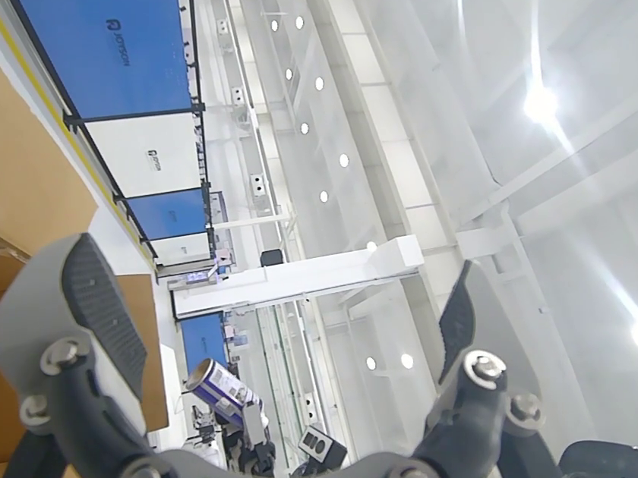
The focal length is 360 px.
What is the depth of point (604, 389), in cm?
371.9
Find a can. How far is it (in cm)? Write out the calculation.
Pixel: (211, 382)
Opposite edges: (212, 407), (237, 378)
Size in pixels = sqrt((237 - 212)^2 + (407 - 378)^2) = 38 px
True size ≈ 4.4 cm
Depth = focal length * true size / size in pixels = 360 * 4.4 / 38 = 41.7 cm
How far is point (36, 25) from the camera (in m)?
2.123
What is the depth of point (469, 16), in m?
4.450
